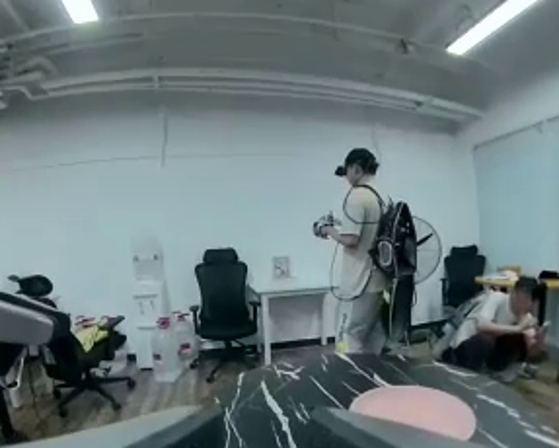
The camera's distance to pixel x=324, y=248 comes out to 10.2ft.
When pixel x=351, y=45 and pixel x=376, y=297 are compared by camera distance, the farther is pixel x=351, y=45.
Measured from the camera, pixel x=293, y=289 is 8.6ft away.
The segment joining pixel x=293, y=289 and pixel x=353, y=273 has a length of 3.4ft.
From the lens, pixel x=427, y=119 is about 11.9ft away.
